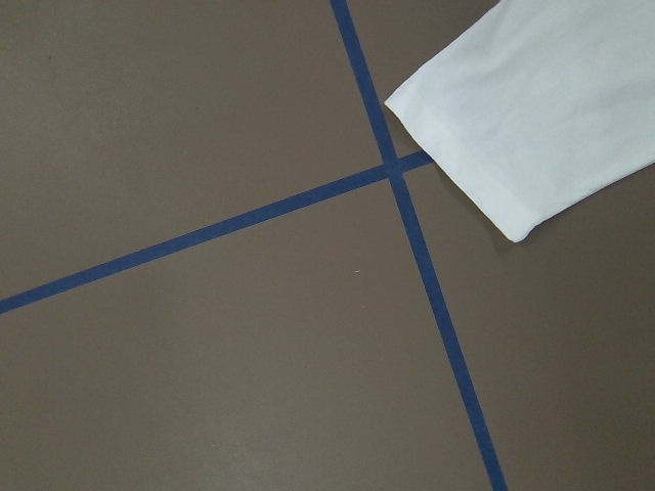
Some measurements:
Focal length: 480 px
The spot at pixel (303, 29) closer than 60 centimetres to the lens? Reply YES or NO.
YES

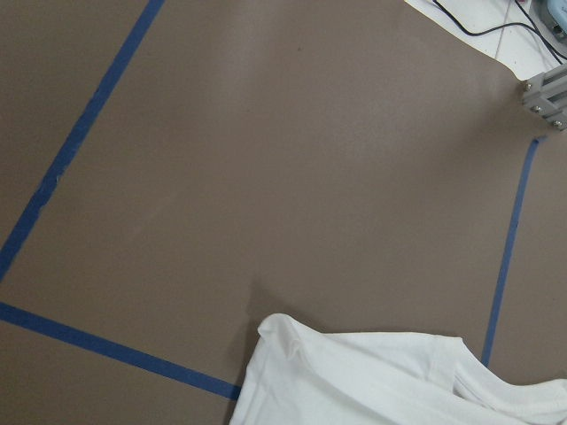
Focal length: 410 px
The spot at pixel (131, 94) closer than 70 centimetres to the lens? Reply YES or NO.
YES

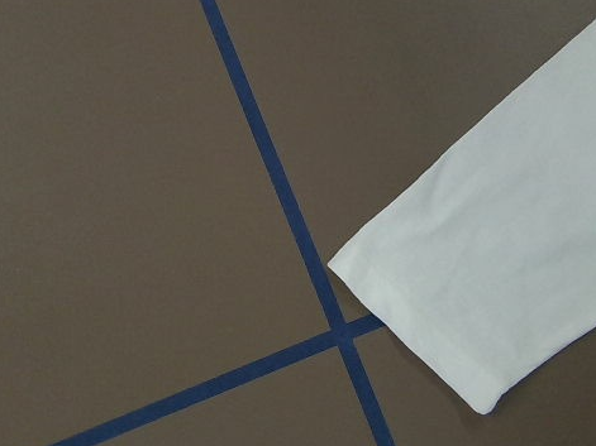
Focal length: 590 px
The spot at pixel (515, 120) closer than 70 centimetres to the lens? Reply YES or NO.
YES

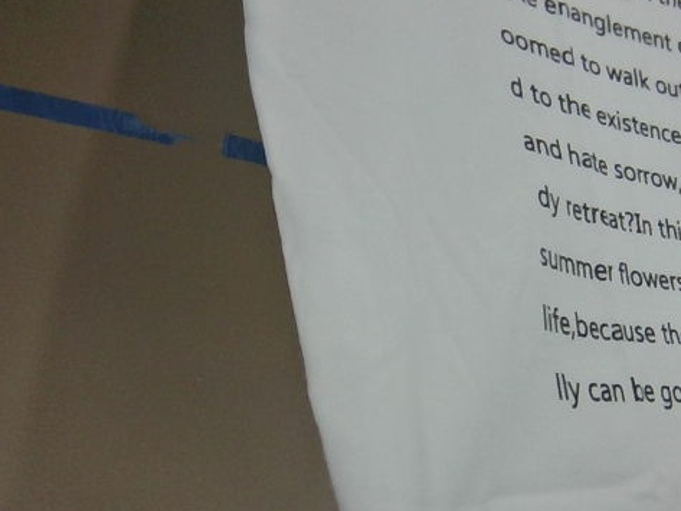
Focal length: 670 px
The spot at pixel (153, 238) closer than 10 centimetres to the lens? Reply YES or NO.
NO

